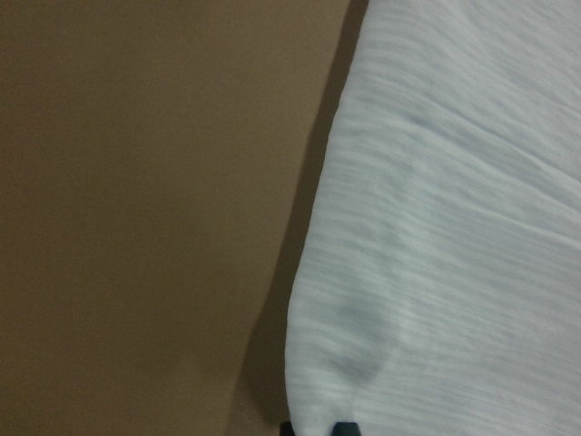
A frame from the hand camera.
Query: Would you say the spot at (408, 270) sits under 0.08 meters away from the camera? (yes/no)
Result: No.
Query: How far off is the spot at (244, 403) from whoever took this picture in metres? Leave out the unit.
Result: 0.157
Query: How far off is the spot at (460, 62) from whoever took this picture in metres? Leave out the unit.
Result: 0.169
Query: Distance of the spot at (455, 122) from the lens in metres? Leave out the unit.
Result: 0.165
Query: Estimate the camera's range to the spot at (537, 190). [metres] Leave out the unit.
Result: 0.171
